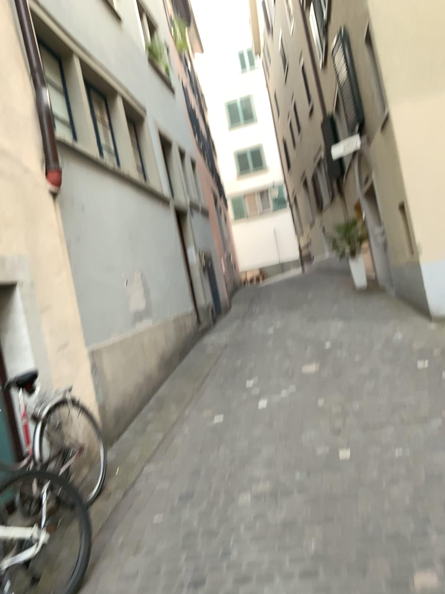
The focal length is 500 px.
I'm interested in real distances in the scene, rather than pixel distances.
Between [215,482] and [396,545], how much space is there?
1.25 m

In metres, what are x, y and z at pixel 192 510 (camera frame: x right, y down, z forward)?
(-0.18, 1.24, 2.87)

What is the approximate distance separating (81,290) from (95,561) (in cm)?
223

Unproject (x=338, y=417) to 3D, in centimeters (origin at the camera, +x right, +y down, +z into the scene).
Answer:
(88, 94, 383)

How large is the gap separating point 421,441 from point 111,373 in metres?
2.65

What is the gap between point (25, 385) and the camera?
3004 millimetres

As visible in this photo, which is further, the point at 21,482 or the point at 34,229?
the point at 34,229

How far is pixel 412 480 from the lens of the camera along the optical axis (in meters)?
2.74

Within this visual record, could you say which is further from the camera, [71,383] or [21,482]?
[71,383]

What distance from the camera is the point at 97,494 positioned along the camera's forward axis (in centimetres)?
320

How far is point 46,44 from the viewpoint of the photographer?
4.39m

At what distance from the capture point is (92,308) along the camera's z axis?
4359mm

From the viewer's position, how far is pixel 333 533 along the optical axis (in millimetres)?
2400

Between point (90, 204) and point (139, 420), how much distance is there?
209 centimetres

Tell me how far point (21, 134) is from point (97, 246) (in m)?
1.42

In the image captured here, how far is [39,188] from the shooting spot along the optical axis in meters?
3.64

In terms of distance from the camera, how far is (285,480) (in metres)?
3.02

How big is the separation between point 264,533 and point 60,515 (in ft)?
4.06

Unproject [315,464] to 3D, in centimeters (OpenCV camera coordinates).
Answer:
(58, 107, 316)

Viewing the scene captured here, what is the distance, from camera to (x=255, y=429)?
3951 millimetres
